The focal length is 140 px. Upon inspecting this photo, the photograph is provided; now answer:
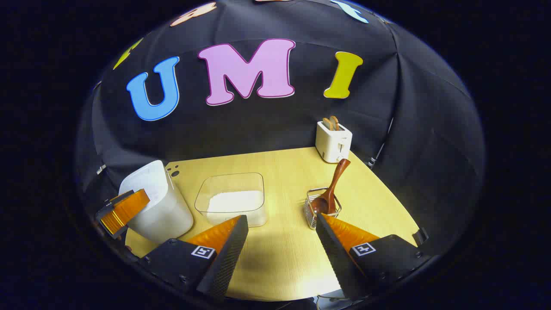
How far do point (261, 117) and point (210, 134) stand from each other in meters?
0.259

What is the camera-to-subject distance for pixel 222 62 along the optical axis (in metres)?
0.347

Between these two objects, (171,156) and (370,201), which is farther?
(171,156)

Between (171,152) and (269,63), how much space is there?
69.8 centimetres

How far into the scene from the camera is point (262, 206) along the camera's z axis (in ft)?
1.077

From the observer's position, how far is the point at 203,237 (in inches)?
3.46

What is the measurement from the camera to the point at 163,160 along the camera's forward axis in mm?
639

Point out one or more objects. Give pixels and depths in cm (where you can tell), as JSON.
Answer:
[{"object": "white toaster", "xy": [333, 140], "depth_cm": 56.8}, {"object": "wire chopstick holder", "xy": [311, 215]}, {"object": "rice cooker", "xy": [157, 202]}, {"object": "wooden spoon", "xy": [330, 189], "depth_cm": 34.3}, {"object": "rice container", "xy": [232, 199], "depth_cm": 44.1}]

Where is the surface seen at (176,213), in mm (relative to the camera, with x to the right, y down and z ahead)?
(-272, 168, 275)

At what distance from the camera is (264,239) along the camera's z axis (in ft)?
1.076

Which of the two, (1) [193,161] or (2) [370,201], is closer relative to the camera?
(2) [370,201]

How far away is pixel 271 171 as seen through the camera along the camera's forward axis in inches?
23.97

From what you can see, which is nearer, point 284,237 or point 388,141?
point 284,237

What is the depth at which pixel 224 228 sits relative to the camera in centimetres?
11.0

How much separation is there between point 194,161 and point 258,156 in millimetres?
390

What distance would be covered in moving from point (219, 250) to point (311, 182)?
0.492m

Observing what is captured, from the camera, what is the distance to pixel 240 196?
45.2 cm

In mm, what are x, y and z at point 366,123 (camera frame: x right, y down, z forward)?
(533, -236, 667)
